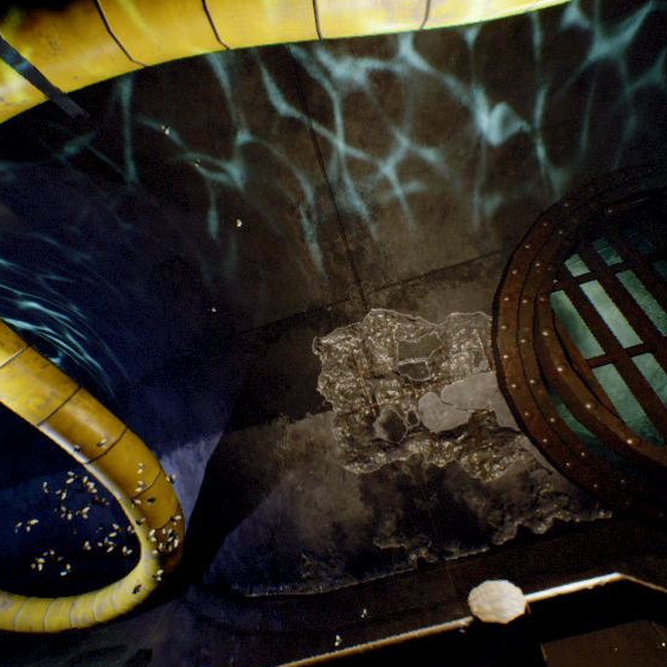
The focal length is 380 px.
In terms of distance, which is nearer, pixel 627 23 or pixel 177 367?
pixel 627 23

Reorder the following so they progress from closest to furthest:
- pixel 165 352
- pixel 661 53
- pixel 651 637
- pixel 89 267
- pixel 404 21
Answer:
pixel 404 21 < pixel 651 637 < pixel 661 53 < pixel 89 267 < pixel 165 352

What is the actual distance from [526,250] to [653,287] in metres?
1.03

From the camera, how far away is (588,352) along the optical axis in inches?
277

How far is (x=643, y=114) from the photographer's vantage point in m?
3.14

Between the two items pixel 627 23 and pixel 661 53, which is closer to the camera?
pixel 627 23

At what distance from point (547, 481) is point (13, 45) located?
4649 mm

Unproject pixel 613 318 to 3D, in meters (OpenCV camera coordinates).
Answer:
(4.52, -0.26, 6.11)

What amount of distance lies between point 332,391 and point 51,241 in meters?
3.02

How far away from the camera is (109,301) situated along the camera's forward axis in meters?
4.16

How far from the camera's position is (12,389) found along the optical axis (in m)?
2.83

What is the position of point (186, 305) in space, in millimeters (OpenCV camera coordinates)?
(-1480, -292, 3816)

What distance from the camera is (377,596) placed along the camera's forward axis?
3.43 metres

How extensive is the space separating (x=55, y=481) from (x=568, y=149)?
9469 millimetres

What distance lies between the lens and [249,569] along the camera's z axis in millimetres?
3925

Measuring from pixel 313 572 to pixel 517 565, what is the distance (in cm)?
180

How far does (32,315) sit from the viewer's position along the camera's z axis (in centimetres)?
520

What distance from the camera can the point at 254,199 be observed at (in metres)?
3.23

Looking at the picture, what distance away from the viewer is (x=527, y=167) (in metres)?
3.28

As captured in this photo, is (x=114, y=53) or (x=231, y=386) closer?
(x=114, y=53)

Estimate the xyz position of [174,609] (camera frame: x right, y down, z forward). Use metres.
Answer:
(-1.93, 3.34, 4.74)

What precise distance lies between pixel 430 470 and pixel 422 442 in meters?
0.26

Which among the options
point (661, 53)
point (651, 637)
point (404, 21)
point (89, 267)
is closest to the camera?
point (404, 21)
